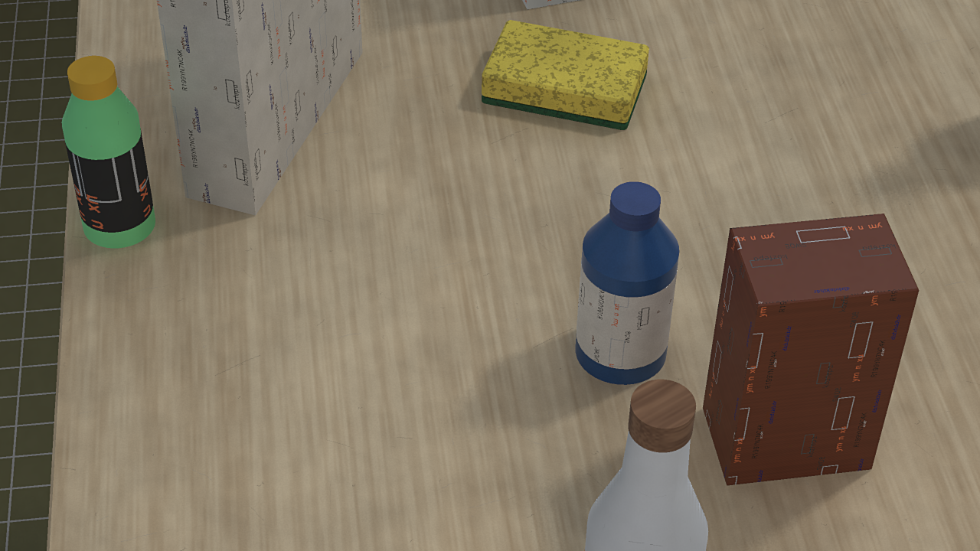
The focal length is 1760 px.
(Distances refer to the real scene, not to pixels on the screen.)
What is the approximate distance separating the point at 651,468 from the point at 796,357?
0.203 m

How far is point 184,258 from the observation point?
1198 mm

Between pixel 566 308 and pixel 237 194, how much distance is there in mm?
244

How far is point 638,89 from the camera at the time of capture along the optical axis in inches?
51.72

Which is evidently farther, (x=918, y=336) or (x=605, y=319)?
(x=918, y=336)

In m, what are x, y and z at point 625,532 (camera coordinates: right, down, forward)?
(0.065, 0.123, 0.843)

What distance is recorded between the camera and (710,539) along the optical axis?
103.6cm

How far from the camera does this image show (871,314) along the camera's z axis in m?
0.972

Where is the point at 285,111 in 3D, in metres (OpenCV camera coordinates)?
(-0.144, -0.115, 1.233)

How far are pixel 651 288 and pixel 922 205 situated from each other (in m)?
0.283

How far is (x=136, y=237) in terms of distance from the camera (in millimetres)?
1204

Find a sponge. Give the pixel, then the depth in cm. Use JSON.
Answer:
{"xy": [565, 74], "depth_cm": 130.1}

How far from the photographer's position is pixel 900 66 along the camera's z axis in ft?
4.458

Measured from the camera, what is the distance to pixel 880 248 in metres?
0.986

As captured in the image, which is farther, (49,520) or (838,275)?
(49,520)

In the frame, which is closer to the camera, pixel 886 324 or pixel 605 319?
pixel 886 324

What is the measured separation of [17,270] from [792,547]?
1.615 m

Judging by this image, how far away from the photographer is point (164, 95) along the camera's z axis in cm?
132.1
